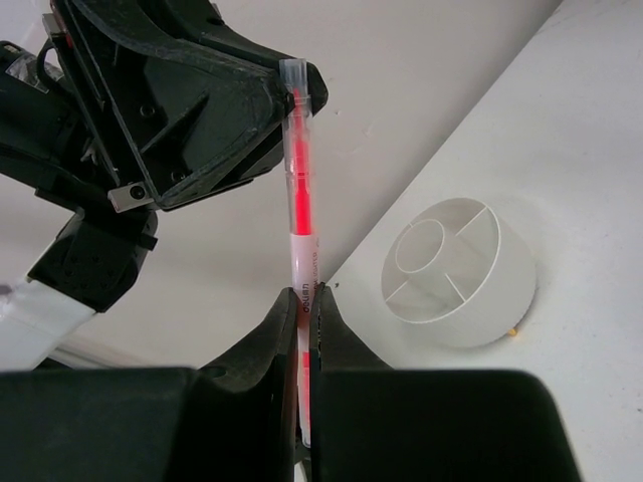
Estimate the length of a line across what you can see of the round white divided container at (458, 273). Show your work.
Real span ≈ 14.6 cm
Edges: (406, 226), (506, 333)
Apparent span = √((506 − 406)² + (333 − 226)²) = 146 px
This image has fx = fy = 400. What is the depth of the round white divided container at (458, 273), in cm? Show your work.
Depth = focal length × real span ÷ apparent span = 400 × 14.6 ÷ 146 = 40.0 cm
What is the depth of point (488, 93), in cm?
63.7
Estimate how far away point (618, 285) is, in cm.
34.8
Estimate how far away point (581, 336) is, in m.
0.351
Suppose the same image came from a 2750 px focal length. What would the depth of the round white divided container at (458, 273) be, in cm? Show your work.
Depth = focal length × real span ÷ apparent span = 2750 × 14.6 ÷ 146 = 275.0 cm
